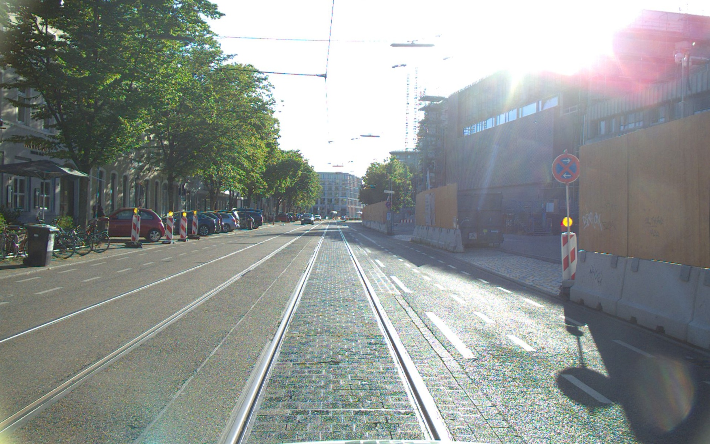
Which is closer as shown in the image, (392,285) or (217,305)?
(217,305)

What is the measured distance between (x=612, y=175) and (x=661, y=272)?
228 centimetres

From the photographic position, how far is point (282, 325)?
8273 mm

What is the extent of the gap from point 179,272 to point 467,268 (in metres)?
8.83

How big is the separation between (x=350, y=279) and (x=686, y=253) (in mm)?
7463

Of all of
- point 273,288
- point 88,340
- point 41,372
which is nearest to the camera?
point 41,372

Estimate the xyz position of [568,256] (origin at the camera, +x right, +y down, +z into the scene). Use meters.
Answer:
(4.46, 0.79, 12.83)

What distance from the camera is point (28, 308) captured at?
9.22 m

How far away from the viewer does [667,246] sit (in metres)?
9.15

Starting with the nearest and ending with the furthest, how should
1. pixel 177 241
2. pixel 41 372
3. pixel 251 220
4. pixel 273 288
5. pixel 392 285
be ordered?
1. pixel 41 372
2. pixel 273 288
3. pixel 392 285
4. pixel 177 241
5. pixel 251 220

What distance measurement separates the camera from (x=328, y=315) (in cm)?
908

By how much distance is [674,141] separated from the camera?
888 centimetres

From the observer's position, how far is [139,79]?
22.1 m

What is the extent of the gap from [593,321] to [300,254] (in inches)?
548

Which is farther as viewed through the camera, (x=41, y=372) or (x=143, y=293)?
(x=143, y=293)

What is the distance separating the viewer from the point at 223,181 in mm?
47147

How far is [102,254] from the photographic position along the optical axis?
20.7 m

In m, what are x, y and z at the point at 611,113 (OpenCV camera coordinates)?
(22.09, -8.81, 52.59)

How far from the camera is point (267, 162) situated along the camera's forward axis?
2336 inches

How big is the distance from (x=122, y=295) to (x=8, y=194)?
62.8 ft

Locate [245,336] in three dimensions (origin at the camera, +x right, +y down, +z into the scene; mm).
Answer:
(-1424, 1394, 7375)

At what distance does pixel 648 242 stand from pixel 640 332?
1.56 m
